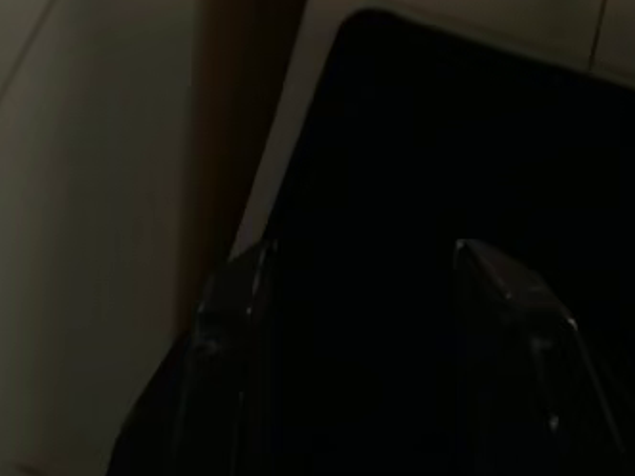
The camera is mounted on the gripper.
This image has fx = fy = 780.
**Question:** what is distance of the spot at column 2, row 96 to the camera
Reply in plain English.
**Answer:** The spot at column 2, row 96 appears at a camera distance of 82.6 centimetres.

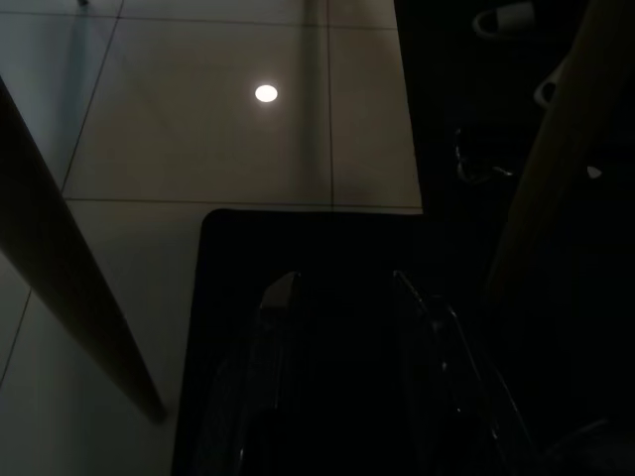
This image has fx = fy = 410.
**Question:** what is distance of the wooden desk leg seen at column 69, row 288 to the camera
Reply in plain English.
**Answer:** The wooden desk leg seen at column 69, row 288 appears at a camera distance of 31.4 centimetres.

